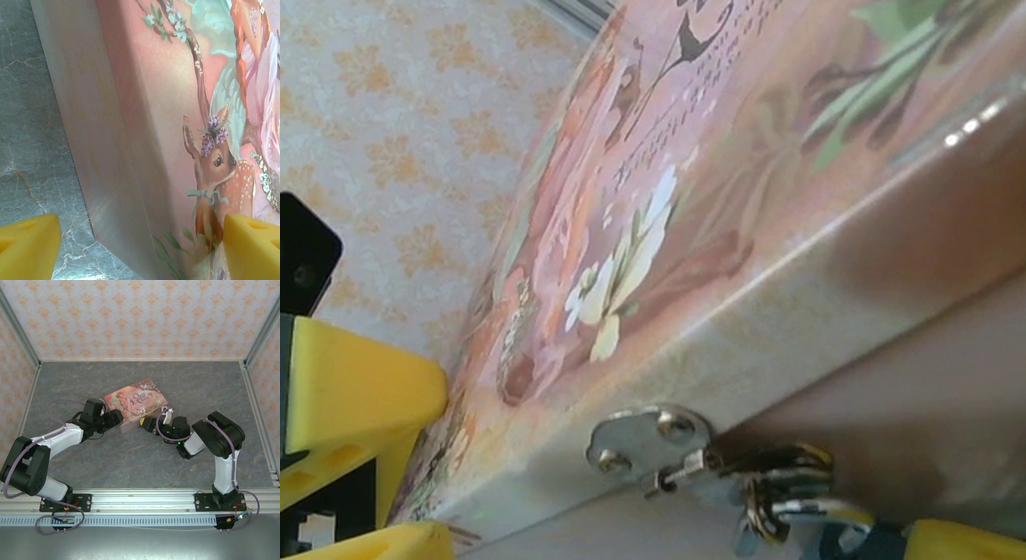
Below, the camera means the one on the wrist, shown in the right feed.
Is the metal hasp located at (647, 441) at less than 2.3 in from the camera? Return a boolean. False
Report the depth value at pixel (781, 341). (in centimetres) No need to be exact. 6 cm.
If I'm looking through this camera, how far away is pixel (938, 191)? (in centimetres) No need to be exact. 5 cm.
